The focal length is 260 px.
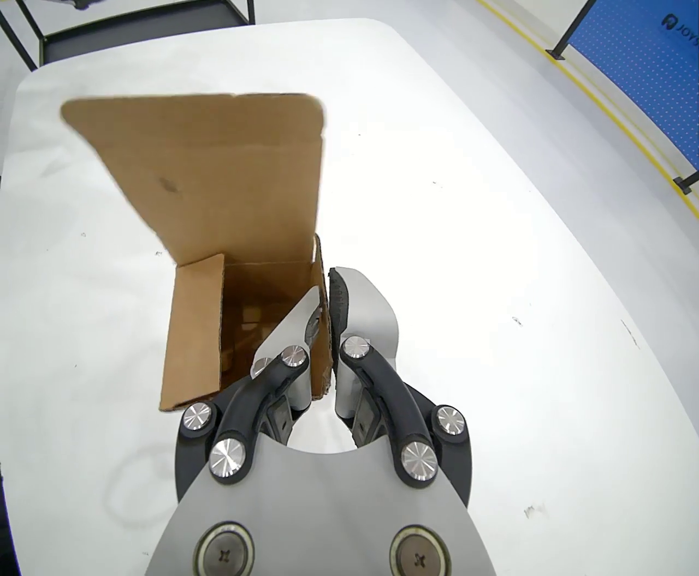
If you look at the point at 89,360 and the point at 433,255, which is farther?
the point at 433,255

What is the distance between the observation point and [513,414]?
21.8 centimetres

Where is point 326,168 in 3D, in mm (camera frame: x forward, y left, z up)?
(298, 7, 131)

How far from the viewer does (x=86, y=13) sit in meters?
1.13

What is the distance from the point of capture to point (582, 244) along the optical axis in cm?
116.0

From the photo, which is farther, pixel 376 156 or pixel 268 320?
pixel 376 156

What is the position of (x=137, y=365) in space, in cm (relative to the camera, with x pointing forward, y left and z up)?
(20.7, 15.2, -6.4)

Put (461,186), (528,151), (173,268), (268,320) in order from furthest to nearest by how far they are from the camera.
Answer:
(528,151), (461,186), (173,268), (268,320)

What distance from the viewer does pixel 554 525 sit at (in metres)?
0.19

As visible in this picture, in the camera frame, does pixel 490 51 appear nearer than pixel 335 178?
No

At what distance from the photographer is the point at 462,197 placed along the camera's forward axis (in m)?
0.30

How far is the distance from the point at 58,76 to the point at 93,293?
352 millimetres

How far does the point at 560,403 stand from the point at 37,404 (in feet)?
1.43

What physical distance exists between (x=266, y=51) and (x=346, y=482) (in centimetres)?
51.0

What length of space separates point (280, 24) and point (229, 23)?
29.11 inches

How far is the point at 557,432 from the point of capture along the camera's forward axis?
21.5 centimetres

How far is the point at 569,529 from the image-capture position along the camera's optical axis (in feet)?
0.61

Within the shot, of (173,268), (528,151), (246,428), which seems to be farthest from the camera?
(528,151)

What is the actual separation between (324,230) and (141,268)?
0.17 meters

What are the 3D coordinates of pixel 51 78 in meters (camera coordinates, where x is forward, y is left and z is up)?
(0.322, 0.378, 0.282)

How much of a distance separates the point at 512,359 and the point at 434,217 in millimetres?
161

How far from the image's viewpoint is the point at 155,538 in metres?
0.17

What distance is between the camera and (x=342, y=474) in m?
0.06
